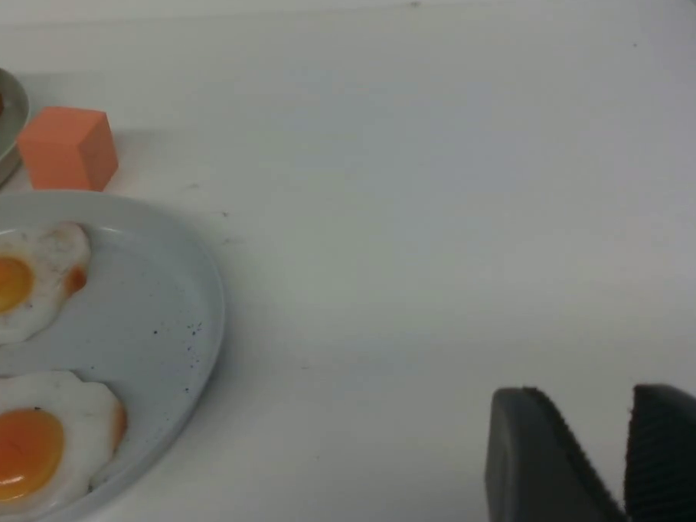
The camera sees the point at [456, 355] at a depth of thirty centimetres.
The distance between the camera and the grey plate at pixel [165, 289] comes out to thirty-two centimetres.
The distance from the grey plate at pixel [165, 289] to the point at [244, 57] is twenty-four centimetres.
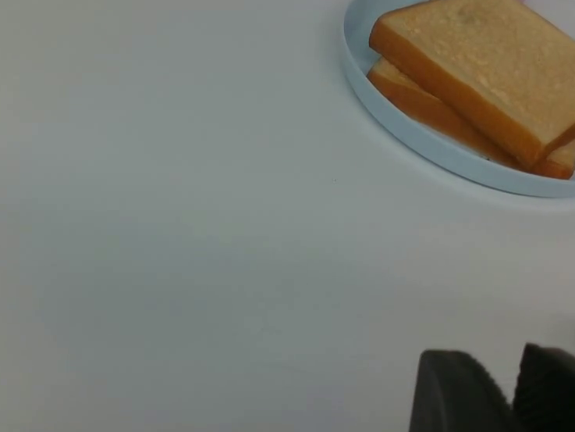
The camera sees the point at [253, 216] at a depth of thirty-one centimetres.
The distance between the camera and the point at [303, 180] comes out to thirty-four centimetres.
The distance from the point at [303, 180] to the point at [330, 251] is four centimetres.
